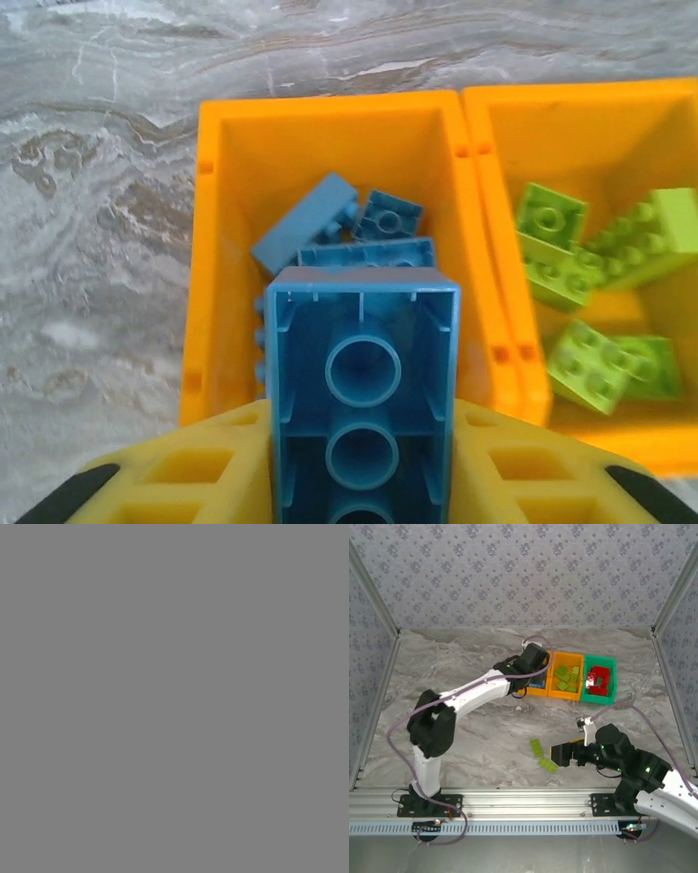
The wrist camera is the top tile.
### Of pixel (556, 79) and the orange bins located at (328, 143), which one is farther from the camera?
Pixel (556, 79)

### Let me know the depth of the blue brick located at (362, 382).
Approximately 8.4 cm

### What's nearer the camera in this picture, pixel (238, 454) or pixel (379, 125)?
Pixel (238, 454)

